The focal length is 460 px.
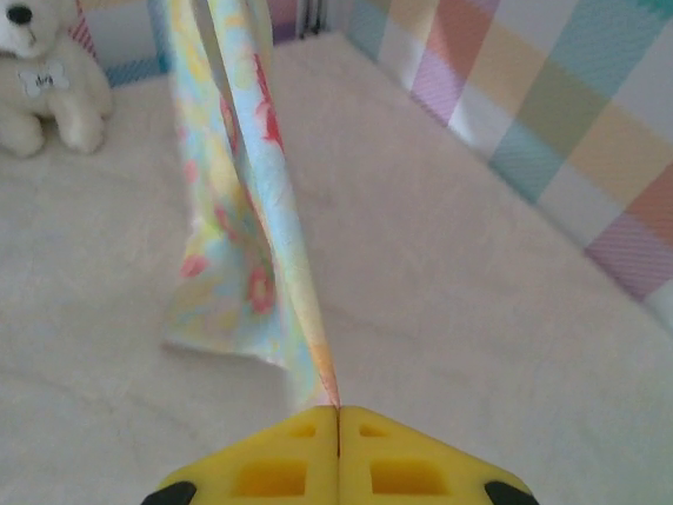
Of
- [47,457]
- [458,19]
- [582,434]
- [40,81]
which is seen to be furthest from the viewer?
[458,19]

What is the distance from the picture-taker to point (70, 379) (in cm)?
41.5

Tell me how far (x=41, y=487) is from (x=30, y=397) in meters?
0.08

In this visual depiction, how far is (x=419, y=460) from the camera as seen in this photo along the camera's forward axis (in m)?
0.07

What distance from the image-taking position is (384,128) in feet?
2.21

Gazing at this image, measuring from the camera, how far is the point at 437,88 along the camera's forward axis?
2.242 feet

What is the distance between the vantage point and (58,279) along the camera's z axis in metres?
0.47

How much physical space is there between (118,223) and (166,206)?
0.184 feet

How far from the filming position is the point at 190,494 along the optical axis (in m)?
0.06

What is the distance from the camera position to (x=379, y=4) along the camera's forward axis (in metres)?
0.71

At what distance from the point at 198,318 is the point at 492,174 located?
43.8cm

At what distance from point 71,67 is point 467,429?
23.03 inches

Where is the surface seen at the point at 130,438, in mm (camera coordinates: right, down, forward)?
(-179, 161, 394)

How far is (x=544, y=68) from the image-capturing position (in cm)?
53.8

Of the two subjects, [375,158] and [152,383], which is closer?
[152,383]

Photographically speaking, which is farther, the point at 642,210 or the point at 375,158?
the point at 375,158

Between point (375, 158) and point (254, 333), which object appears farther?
point (375, 158)

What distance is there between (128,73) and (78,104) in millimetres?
207

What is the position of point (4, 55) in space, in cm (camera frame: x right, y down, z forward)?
(-35.0, -20.7, 48.2)

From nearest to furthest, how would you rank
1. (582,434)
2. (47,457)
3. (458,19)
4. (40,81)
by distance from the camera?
(47,457) → (582,434) → (40,81) → (458,19)

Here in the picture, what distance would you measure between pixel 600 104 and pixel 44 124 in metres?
0.67

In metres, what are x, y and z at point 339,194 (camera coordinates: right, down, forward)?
(0.004, -0.073, 0.588)

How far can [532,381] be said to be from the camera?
0.48 meters
